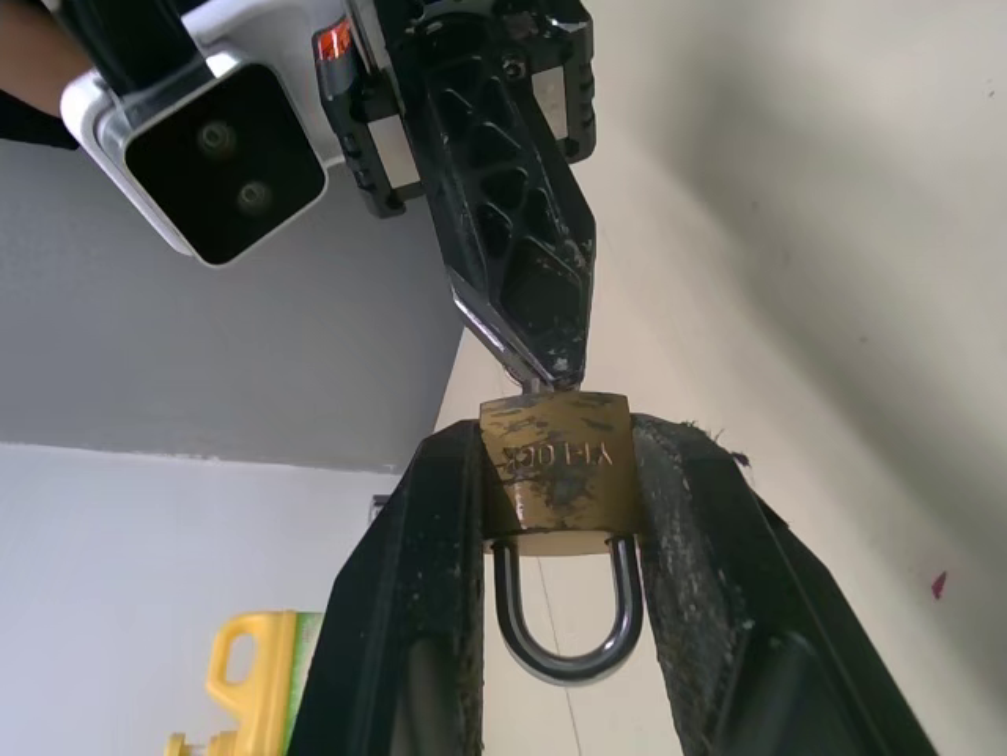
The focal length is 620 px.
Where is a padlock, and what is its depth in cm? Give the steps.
Position in the image: (564, 487)
Opposite edges: (560, 392), (568, 683)
Span in pixels = sqrt((568 - 560)^2 + (683 - 392)^2) = 291 px
Actual span ≈ 4.2 cm
Distance from the camera = focal length * actual span / span in pixels = 620 * 4.2 / 291 = 8.9 cm
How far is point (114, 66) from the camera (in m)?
0.12
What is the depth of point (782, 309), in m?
0.20
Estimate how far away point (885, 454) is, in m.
0.15
